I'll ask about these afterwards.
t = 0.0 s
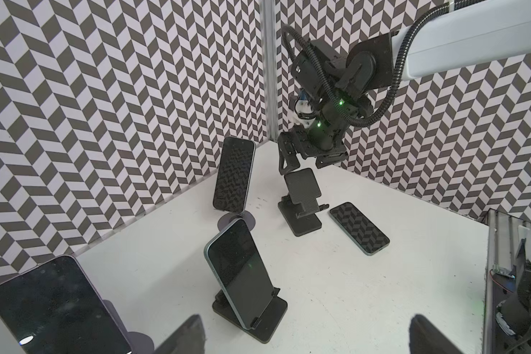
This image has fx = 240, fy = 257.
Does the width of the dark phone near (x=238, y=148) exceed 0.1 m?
nope
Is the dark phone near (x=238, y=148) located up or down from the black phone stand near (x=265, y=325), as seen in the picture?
up
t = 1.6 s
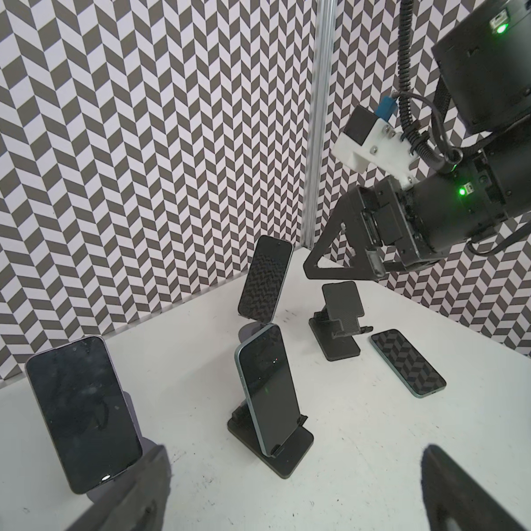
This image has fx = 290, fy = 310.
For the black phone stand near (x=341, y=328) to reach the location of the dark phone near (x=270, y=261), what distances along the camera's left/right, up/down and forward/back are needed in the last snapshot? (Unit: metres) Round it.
0.12 m to the left, 0.11 m up, 0.02 m forward
